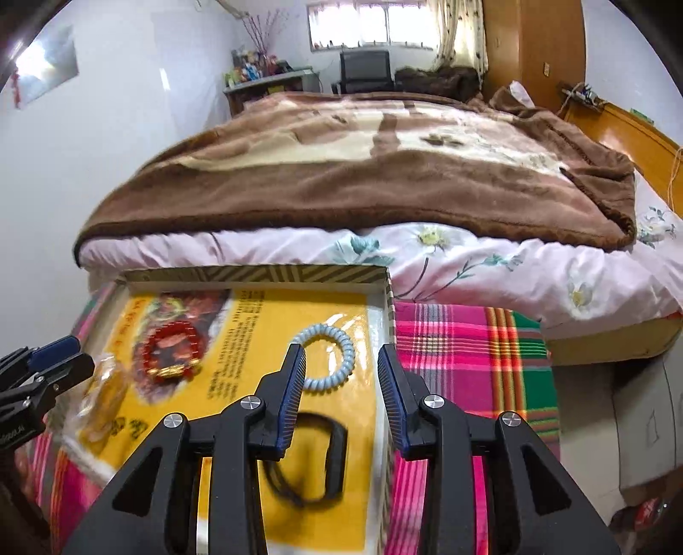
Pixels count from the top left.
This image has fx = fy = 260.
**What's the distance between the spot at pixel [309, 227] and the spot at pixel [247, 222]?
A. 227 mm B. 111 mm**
B

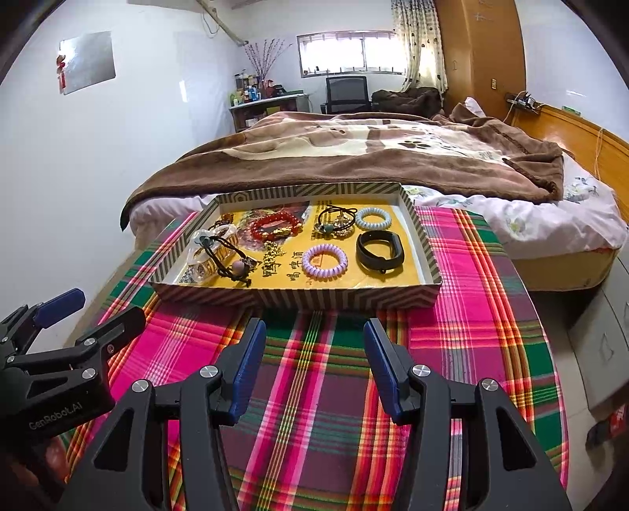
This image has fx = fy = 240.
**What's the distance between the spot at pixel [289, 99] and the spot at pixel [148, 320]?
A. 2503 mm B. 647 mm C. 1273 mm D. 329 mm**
A

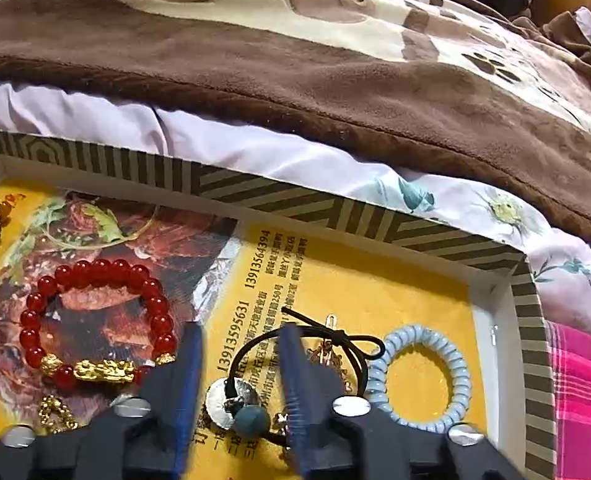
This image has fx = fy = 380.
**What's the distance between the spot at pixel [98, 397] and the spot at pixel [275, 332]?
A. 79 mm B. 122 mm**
A

